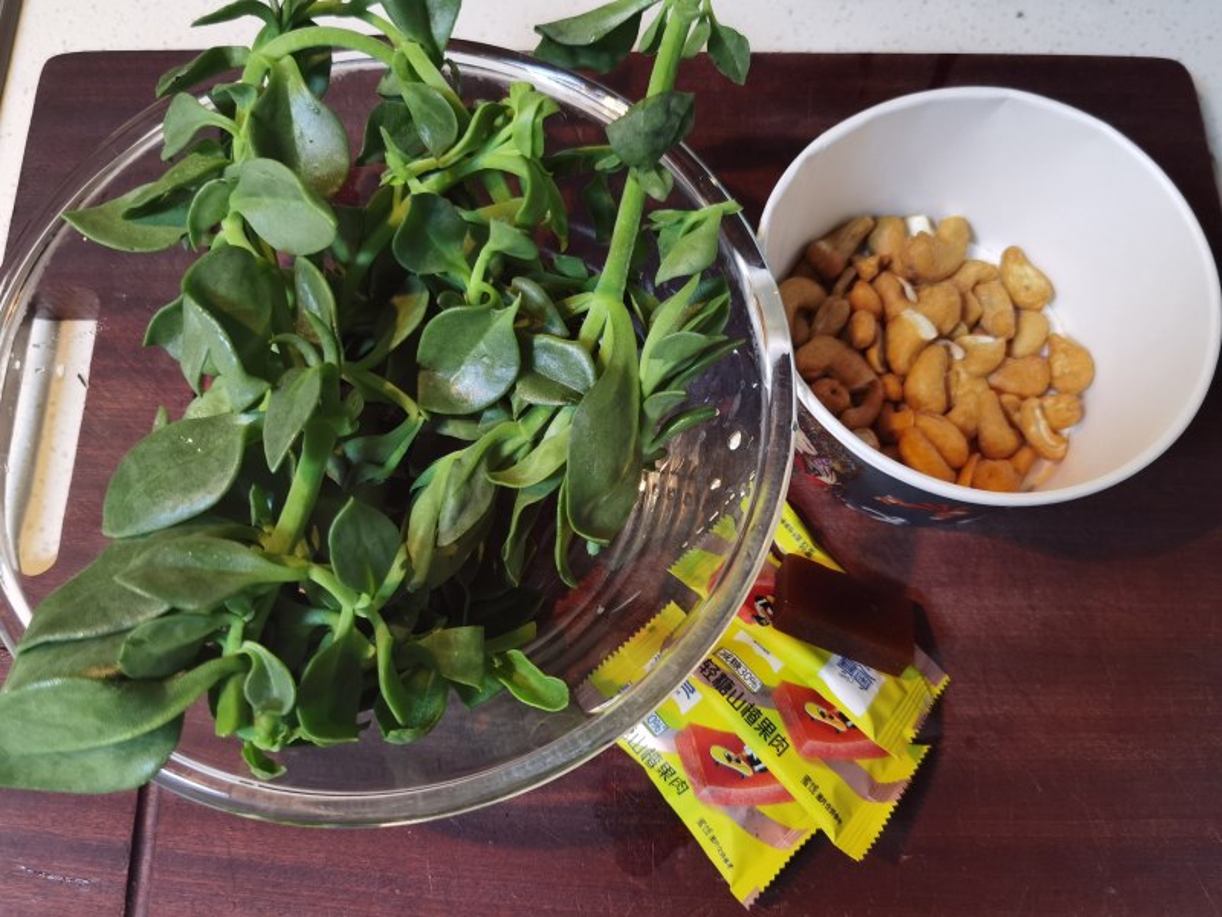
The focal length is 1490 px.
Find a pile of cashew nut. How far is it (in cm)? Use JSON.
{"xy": [937, 350], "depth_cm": 46.8}
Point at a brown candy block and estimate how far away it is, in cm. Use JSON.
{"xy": [843, 615], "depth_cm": 43.6}
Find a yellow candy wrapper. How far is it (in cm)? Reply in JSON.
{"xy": [782, 738], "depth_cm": 43.6}
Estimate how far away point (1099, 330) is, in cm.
47.7
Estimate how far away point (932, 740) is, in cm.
44.3
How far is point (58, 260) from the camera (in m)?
0.424
